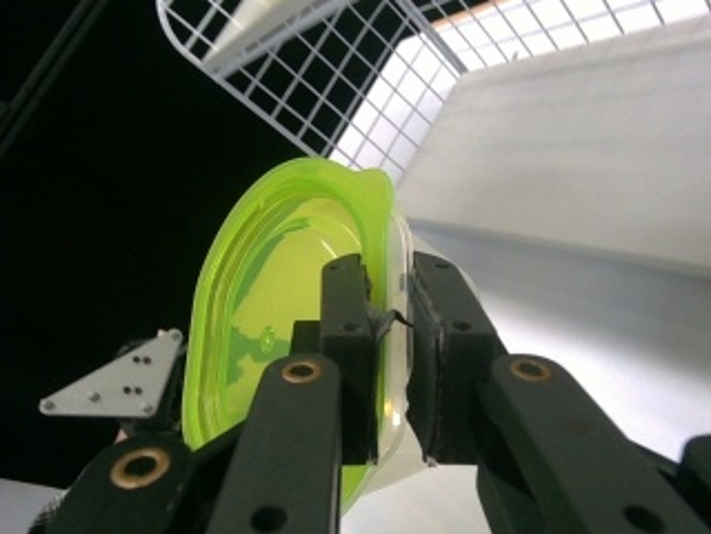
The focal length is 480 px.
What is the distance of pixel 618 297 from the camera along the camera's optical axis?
0.812 feet

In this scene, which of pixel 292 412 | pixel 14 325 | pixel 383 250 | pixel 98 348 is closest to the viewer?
pixel 292 412

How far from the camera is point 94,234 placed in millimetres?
1113

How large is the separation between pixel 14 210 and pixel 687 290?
1191mm

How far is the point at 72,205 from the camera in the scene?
1071 millimetres

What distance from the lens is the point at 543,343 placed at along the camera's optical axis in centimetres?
26.6

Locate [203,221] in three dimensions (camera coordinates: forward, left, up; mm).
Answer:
(1234, 392, 117)

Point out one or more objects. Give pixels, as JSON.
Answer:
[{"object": "bowl", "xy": [285, 310]}]

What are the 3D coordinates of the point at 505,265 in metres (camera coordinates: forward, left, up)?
(0.313, -0.096, 0.001)

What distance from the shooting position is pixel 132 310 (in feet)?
3.934

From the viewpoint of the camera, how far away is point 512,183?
323 mm

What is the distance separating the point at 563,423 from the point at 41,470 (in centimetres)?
147.1

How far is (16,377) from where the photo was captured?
1.101 meters

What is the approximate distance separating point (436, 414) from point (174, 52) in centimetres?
121.9

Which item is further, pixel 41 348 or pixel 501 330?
pixel 41 348

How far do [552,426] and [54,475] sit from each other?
4.857 feet

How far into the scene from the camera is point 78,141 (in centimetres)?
104.4

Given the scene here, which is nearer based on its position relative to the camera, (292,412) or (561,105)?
(292,412)
